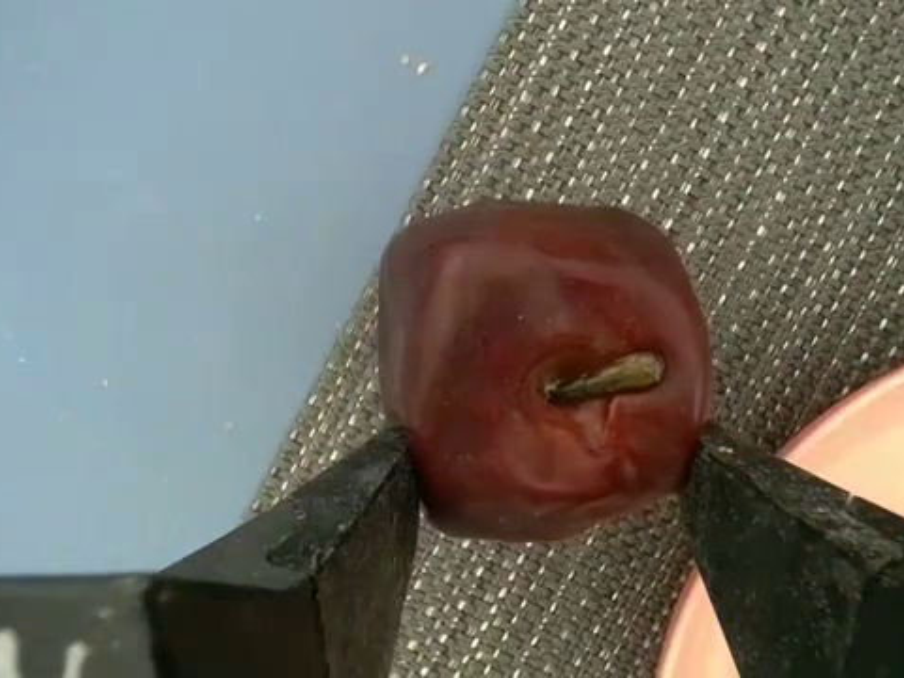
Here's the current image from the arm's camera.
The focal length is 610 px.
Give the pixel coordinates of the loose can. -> Not in this picture
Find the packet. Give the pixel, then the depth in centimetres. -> Packet not visible
